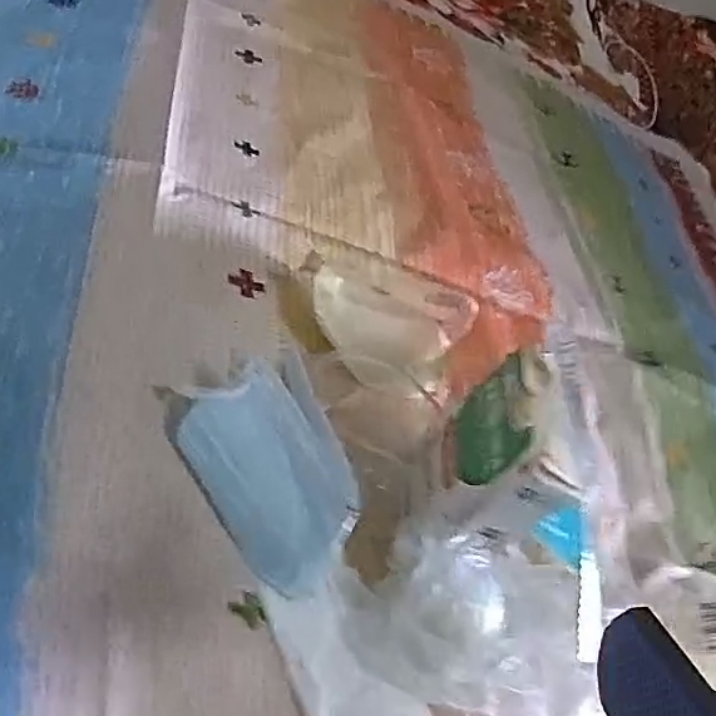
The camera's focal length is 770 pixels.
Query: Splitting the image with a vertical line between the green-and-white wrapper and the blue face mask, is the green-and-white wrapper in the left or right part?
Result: right
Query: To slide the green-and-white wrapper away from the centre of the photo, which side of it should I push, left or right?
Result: left
